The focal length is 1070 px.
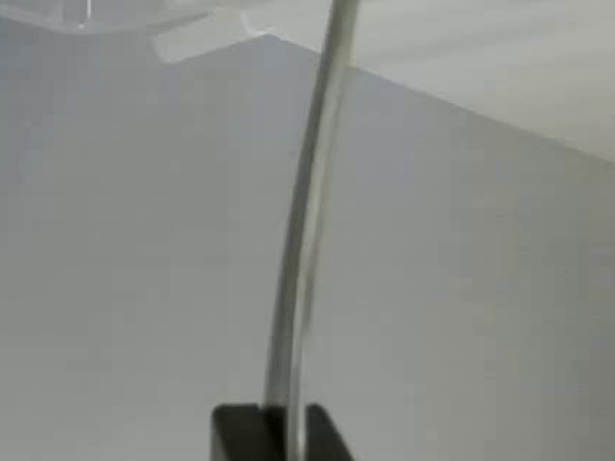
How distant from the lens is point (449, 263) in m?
1.292

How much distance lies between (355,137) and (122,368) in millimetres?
460

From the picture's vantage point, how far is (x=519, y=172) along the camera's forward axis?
4.939 feet

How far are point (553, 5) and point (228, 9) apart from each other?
0.528 meters

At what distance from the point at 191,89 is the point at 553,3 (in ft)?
0.992

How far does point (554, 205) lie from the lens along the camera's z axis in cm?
162.2

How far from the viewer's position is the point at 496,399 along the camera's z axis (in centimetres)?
140.5

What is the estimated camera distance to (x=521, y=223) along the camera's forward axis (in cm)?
150.1

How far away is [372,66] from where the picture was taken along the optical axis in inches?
43.13

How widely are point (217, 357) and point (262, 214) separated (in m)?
0.131

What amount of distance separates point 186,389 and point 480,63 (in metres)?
0.512

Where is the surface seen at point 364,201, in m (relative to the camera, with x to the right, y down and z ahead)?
(0.052, -0.027, 1.105)

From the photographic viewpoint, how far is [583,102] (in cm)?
135.0

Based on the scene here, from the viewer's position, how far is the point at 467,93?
4.175 feet

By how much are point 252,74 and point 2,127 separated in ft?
0.982

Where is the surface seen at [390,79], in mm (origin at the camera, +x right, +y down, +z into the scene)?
(79, -153, 1160)

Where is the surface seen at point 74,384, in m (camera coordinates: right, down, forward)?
(-0.145, 0.096, 0.655)

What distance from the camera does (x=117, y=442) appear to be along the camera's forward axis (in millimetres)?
688
